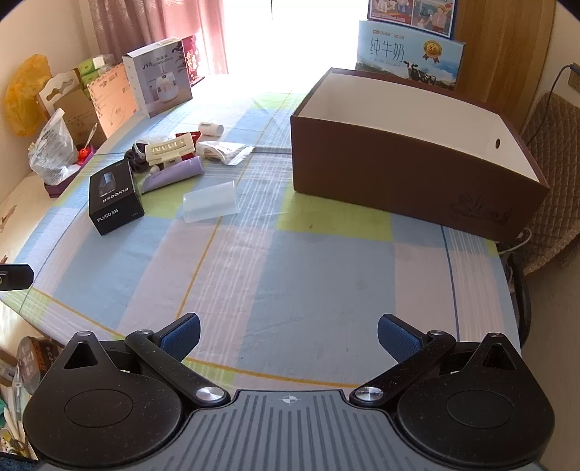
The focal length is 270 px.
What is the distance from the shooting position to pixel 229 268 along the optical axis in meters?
0.298

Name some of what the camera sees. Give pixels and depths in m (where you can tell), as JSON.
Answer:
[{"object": "open brown box", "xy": [417, 159], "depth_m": 0.265}, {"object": "black FLYCO box", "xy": [114, 197], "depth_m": 0.321}, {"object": "clear packet", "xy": [223, 150]}, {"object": "quilted chair", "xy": [555, 174]}, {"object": "cream plastic holder", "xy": [170, 149], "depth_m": 0.410}, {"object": "blue milk carton box", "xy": [409, 54], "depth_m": 0.479}]

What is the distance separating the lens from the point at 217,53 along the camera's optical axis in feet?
4.148

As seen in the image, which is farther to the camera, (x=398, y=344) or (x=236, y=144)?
(x=236, y=144)

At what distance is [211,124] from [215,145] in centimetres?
8.1

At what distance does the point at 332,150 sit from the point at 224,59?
4.871 feet

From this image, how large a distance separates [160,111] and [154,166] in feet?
0.924

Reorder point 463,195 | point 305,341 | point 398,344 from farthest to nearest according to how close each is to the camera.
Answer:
1. point 463,195
2. point 305,341
3. point 398,344

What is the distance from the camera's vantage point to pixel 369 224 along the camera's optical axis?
332 mm

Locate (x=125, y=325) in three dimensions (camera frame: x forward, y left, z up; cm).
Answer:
(25.3, 17.9, -8.2)

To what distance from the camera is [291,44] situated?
1378mm

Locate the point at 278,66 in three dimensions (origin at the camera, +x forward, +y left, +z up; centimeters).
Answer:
(150.8, 7.1, 123.3)

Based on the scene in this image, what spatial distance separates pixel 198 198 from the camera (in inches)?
13.18

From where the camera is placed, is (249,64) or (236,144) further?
(249,64)

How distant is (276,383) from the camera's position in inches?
8.69

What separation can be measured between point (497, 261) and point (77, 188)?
0.738 m

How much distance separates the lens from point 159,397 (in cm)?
5.2

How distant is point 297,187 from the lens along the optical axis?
0.365 meters
